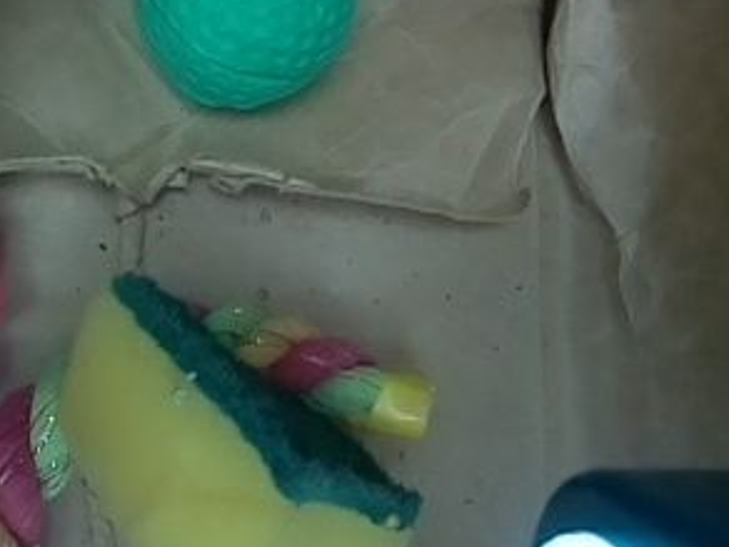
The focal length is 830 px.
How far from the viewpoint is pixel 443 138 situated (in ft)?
0.563

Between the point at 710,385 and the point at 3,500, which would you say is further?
the point at 710,385

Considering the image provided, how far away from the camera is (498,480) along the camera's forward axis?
0.588 feet

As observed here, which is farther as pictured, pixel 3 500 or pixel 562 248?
pixel 562 248

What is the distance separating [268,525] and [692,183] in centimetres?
10.9

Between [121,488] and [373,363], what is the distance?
0.197 feet

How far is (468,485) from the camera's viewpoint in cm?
17.7

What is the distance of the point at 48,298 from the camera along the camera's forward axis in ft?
0.502

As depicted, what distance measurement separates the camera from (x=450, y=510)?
0.175m

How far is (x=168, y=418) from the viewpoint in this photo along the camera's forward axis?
115 millimetres

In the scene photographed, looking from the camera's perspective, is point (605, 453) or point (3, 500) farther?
point (605, 453)

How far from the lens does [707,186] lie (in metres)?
0.167

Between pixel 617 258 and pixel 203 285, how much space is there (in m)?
0.088

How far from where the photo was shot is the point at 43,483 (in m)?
0.133

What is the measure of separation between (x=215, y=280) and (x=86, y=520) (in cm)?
5.3

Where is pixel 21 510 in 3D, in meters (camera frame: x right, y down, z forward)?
(-0.055, 0.039, 0.128)

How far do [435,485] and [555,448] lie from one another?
0.027m

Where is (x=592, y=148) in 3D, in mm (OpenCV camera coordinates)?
(48, -26, 184)

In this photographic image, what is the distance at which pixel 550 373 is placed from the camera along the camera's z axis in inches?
7.26

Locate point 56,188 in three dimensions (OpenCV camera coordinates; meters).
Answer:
(-0.059, -0.017, 0.153)
